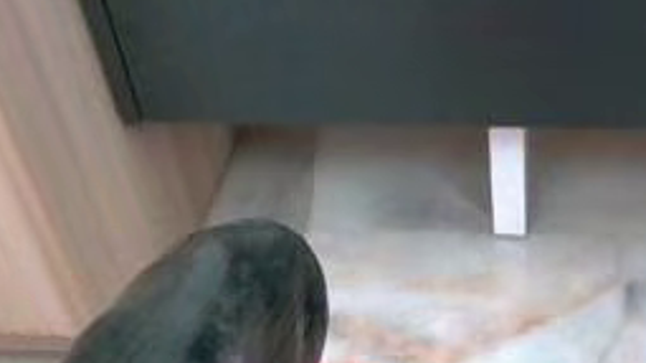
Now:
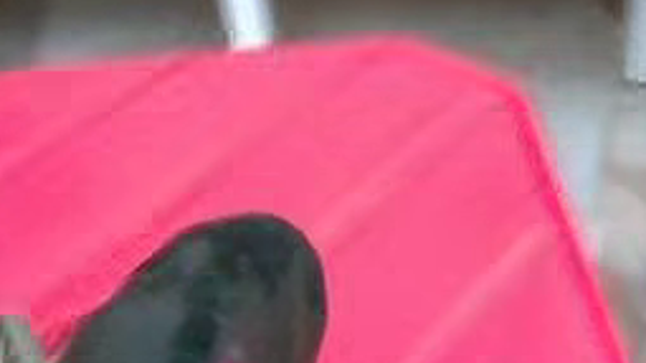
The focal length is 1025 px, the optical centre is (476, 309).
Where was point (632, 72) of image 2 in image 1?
out of view
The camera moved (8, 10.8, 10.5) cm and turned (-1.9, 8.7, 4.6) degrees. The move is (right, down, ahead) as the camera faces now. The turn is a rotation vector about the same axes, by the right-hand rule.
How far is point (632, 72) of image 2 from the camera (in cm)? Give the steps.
Match in image 1: out of view, so can't triangulate
Depth by eye ≈ 107.4 cm
